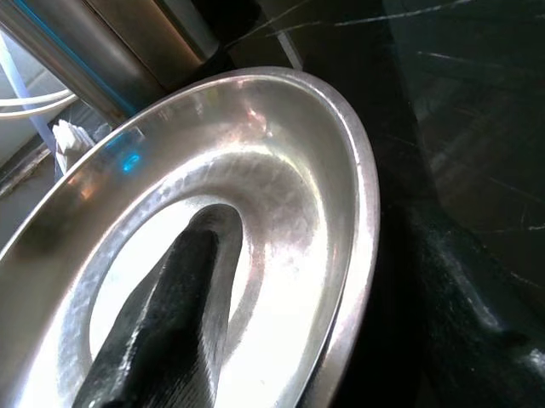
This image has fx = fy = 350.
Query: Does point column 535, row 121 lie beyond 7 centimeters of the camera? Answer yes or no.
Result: Yes.
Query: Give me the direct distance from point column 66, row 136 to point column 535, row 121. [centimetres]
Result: approx 29.9 centimeters
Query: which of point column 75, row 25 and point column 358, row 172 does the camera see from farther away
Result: Point column 75, row 25.
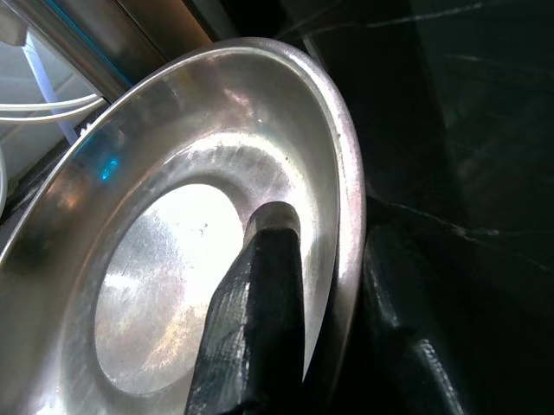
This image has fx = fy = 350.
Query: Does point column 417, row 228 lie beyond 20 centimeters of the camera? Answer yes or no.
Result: No.
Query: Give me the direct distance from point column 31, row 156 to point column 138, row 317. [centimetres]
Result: approx 37.3 centimeters
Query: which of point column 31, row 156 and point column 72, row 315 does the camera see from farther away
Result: Point column 31, row 156.
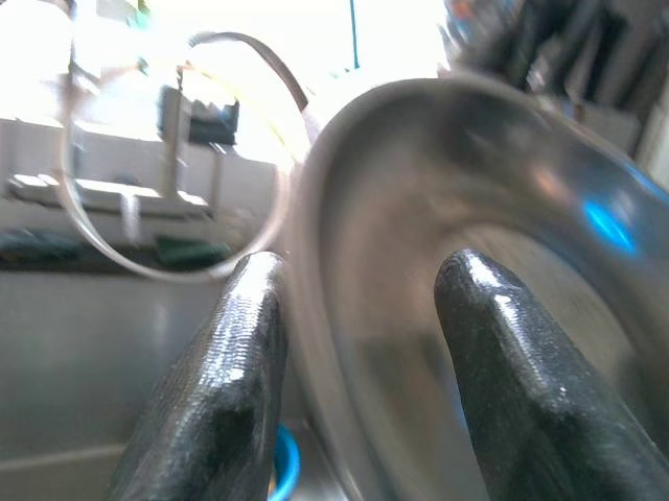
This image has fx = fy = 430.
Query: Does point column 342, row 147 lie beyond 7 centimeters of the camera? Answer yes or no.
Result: Yes.
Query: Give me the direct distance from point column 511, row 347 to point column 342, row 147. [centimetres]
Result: approx 7.5 centimeters
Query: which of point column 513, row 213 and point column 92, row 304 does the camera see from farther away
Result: Point column 92, row 304.
